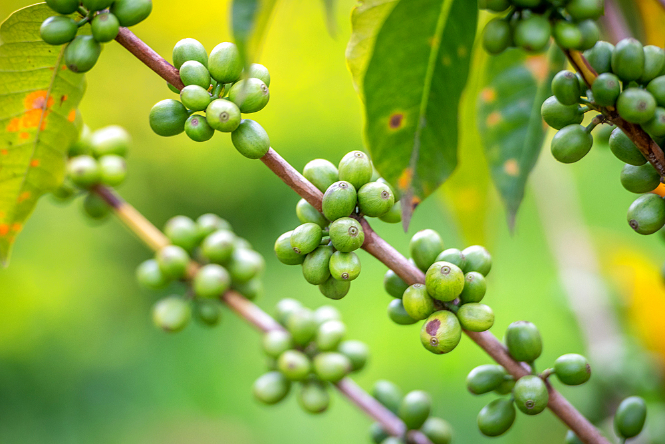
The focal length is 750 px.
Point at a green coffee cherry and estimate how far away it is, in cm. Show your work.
Pixel: (441, 332)
Edges: (432, 352), (449, 311)
Apparent size = √((449 − 432)² + (352 − 311)²) = 44 px
Real size ≈ 1.3 cm
Depth = focal length × real size / apparent size = 750 × 1.3 / 44 = 22.2 cm
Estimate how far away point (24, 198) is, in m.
0.287
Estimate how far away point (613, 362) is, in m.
0.438
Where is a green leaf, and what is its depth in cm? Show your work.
Pixel: (515, 118)
Edges: (511, 228), (523, 51)
Apparent size = √((523 − 511)² + (228 − 51)²) = 177 px
Real size ≈ 7.5 cm
Depth = focal length × real size / apparent size = 750 × 7.5 / 177 = 31.8 cm
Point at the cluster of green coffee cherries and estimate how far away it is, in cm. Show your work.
Pixel: (336, 222)
Edges: (310, 283), (365, 154)
Apparent size = √((365 − 310)² + (283 − 154)²) = 140 px
Real size ≈ 4.3 cm
Depth = focal length × real size / apparent size = 750 × 4.3 / 140 = 23.0 cm
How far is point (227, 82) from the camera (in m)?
0.234
